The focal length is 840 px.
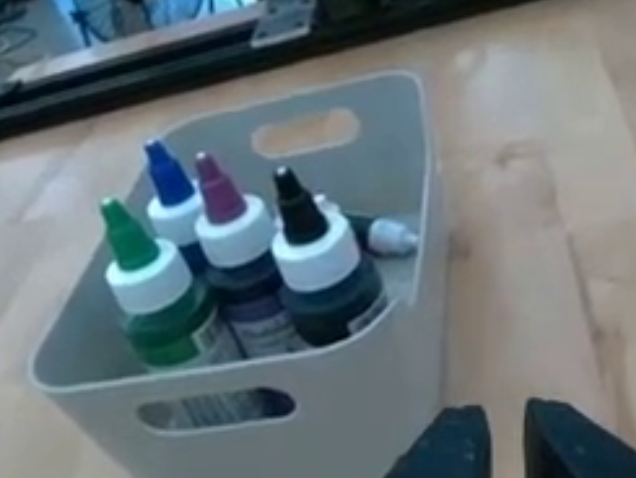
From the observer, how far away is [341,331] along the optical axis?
0.942ft

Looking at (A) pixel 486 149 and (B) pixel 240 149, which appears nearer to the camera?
(B) pixel 240 149

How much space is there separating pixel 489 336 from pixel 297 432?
0.113 meters

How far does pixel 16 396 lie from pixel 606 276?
30.2 cm

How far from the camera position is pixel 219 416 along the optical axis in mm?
298

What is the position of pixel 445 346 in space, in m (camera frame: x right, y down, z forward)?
(0.057, 0.048, 0.367)

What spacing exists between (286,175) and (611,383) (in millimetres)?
152

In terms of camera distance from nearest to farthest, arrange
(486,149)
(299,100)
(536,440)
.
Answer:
1. (536,440)
2. (299,100)
3. (486,149)

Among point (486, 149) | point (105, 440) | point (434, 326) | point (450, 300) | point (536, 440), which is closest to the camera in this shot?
point (536, 440)

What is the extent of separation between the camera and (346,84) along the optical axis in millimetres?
419

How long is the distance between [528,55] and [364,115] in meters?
0.205

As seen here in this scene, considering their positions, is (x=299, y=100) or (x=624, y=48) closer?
(x=299, y=100)

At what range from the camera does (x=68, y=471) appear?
1.268 feet

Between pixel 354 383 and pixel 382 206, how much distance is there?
0.191 m

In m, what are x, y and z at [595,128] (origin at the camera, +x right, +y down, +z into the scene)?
(0.160, -0.064, 0.471)

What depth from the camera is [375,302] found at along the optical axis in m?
0.287

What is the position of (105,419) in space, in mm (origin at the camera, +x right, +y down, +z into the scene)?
(-73, 63, 300)

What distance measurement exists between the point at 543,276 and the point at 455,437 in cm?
30.7

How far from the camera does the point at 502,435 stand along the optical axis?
31.6 cm

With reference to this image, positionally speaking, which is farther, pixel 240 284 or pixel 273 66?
pixel 273 66

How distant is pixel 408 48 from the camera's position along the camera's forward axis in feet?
2.127

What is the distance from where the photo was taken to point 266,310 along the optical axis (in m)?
0.314

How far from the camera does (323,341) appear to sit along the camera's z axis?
29.2cm
